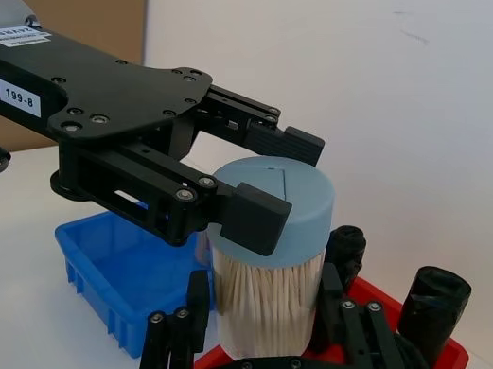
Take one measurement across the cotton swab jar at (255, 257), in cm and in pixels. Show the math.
Real size ≈ 4.1 cm
Opposite edges: (212, 252), (320, 267)
Apparent size = √((320 - 212)² + (267 - 252)²) = 109 px
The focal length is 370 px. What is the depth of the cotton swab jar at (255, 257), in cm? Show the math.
Depth = focal length × real size / apparent size = 370 × 4.1 / 109 = 13.9 cm
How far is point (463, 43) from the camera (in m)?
0.41
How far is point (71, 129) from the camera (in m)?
0.11
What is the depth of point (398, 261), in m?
0.52
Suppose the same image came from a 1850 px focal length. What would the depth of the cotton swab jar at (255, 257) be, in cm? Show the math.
Depth = focal length × real size / apparent size = 1850 × 4.1 / 109 = 69.6 cm
